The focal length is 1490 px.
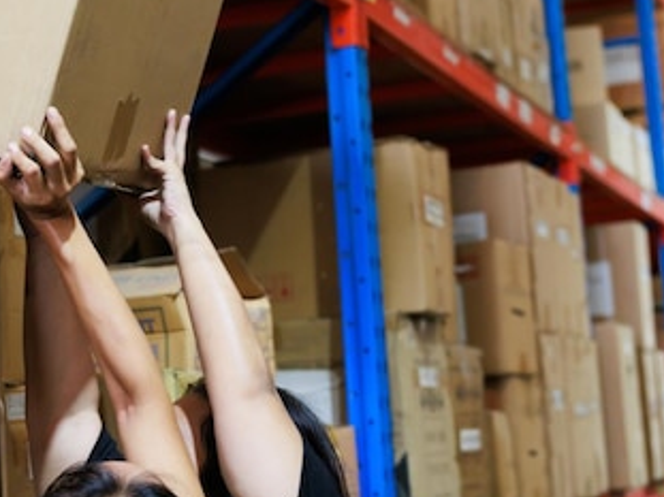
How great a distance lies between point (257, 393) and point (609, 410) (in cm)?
356

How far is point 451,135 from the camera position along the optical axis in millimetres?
5561

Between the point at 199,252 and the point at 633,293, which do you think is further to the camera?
the point at 633,293

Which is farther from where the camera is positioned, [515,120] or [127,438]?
[515,120]

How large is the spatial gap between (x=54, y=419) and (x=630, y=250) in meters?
4.23

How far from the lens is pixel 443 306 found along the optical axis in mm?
3918

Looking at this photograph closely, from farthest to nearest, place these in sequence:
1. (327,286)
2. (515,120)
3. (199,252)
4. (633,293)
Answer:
(633,293) → (515,120) → (327,286) → (199,252)

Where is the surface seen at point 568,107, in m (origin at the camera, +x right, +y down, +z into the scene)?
(0.86, -0.52, 5.52)

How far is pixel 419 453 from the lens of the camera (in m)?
3.68

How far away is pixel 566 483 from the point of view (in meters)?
4.81

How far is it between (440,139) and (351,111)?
2.05 meters

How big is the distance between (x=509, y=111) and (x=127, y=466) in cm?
316

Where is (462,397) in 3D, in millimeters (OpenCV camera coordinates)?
(345, 398, 4040)

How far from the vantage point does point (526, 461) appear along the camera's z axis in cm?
450

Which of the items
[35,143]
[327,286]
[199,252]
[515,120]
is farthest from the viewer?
[515,120]

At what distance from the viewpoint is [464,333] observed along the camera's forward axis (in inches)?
177

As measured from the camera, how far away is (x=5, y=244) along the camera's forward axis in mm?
2299

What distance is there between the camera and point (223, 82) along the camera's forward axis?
397 centimetres

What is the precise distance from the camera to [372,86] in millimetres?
4822

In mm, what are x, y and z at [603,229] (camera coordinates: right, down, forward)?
(1089, -80, 6132)

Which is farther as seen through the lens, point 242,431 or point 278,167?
point 278,167

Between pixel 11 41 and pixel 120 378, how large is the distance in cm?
48

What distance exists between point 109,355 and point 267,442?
261mm
